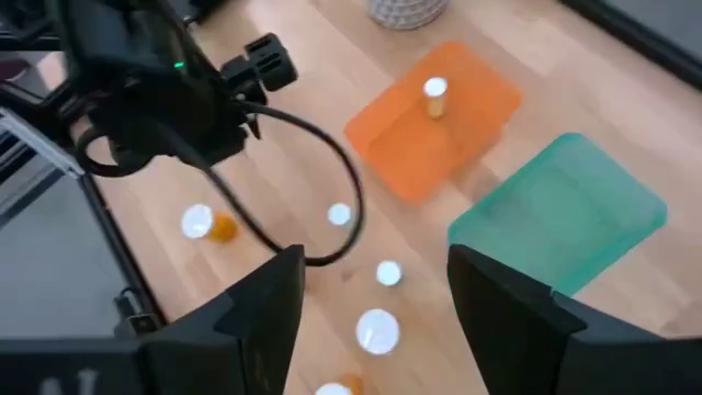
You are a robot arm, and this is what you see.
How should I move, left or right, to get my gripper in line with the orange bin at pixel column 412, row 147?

right

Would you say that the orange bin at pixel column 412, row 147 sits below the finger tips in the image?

no

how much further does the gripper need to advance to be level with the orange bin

38.9 cm

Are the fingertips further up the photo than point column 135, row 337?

yes

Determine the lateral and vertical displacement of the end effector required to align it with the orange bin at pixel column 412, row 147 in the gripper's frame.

right by 7.4 cm; down by 5.3 cm

